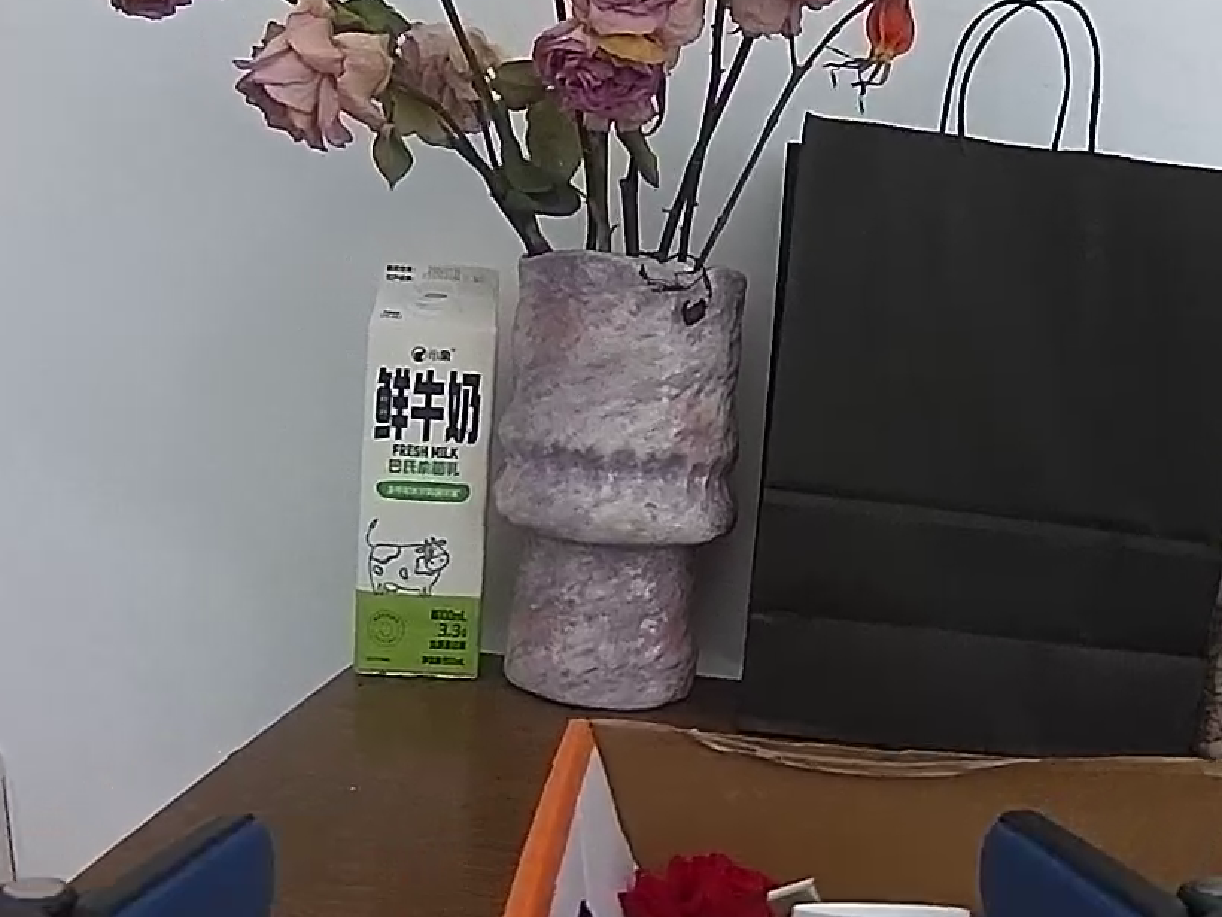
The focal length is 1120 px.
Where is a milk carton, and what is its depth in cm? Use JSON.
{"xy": [418, 521], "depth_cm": 61.5}
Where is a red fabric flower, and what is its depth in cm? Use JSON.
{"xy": [699, 898], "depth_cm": 32.5}
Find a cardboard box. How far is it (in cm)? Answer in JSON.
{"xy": [865, 823], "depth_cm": 36.5}
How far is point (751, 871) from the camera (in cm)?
33.5
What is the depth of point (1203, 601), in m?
0.54
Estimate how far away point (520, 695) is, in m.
0.62
